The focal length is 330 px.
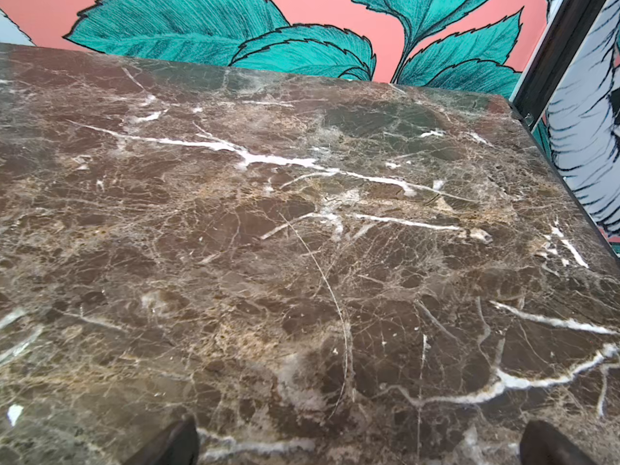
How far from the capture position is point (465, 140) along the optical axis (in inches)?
11.81

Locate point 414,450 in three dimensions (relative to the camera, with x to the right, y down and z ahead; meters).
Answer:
(0.049, 0.094, 0.141)

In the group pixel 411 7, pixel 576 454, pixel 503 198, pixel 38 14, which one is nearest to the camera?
pixel 576 454

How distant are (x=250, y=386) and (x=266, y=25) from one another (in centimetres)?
35.3

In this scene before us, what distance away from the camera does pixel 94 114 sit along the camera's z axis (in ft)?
0.970

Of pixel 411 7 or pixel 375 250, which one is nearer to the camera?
pixel 375 250

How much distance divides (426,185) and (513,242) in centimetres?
7.8

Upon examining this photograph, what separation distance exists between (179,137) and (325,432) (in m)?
0.233

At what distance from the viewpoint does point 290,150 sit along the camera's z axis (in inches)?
10.93

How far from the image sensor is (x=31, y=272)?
20.0 cm

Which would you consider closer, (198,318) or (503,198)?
(198,318)

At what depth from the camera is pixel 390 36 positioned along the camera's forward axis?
14.66 inches

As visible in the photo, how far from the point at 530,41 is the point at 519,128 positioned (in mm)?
126

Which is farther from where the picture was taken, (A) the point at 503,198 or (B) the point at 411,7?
(B) the point at 411,7

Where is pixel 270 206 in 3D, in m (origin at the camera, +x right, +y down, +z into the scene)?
(-0.026, -0.016, 0.236)

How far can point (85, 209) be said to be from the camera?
0.756 ft

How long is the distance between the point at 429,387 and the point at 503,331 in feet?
0.197

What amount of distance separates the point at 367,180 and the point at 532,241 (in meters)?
0.132

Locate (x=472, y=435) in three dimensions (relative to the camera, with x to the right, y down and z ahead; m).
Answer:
(0.079, 0.092, 0.144)

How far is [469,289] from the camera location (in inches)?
7.67

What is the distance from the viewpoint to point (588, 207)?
31.5 centimetres

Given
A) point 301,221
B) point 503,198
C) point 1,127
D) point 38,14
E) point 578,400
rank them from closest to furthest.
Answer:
point 578,400 → point 301,221 → point 503,198 → point 1,127 → point 38,14

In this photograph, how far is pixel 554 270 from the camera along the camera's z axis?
0.206 metres
